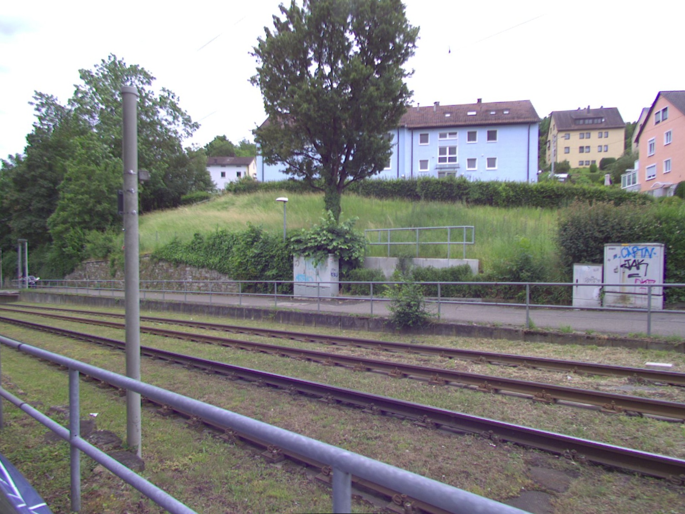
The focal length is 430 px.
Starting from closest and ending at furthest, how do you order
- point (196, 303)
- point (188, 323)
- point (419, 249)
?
point (188, 323) → point (419, 249) → point (196, 303)

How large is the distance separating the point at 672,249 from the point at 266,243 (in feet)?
45.9

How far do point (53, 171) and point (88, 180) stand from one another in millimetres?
9102

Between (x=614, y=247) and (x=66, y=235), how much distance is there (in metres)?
38.1

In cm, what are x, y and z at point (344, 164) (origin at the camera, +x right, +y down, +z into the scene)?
(13, -484, 2291)

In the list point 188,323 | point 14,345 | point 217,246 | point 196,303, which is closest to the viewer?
point 14,345

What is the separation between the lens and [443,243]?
1440 centimetres

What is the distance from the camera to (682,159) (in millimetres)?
40730

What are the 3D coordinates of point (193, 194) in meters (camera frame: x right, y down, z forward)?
(-16.97, -6.90, 48.70)

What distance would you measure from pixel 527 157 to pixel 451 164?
24.4 feet

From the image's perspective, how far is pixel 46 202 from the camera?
41.1 metres

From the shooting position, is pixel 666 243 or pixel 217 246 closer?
pixel 666 243

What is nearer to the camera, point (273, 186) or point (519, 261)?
point (519, 261)

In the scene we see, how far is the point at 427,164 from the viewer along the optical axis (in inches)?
1893

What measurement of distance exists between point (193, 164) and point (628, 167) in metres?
59.7

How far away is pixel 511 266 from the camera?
11.7 metres

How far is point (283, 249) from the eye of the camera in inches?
678

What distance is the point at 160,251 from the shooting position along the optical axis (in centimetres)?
2565

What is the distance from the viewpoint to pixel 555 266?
1109 centimetres

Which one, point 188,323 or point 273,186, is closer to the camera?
point 188,323

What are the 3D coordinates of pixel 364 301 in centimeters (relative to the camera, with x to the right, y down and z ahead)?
(70, 137, 1346)

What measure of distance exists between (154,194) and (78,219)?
551 inches

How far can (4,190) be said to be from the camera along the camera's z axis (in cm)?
4831
